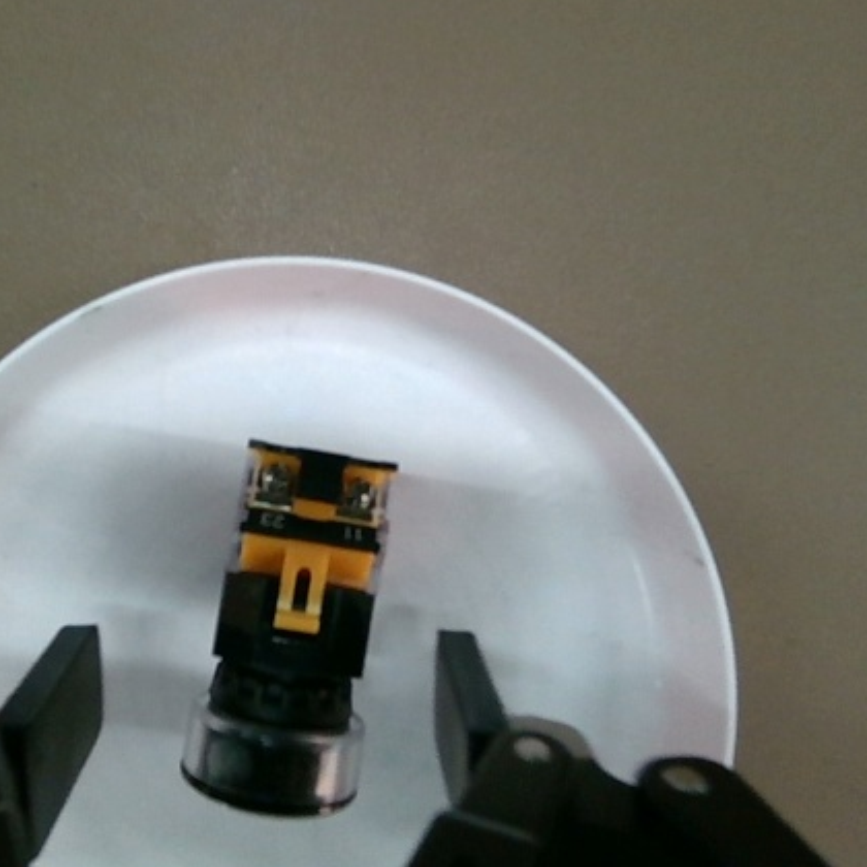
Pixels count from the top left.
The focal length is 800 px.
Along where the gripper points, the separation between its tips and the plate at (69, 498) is 1.7 centimeters.
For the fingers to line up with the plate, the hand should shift 4.6 centimeters left.
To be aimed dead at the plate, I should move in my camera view up.
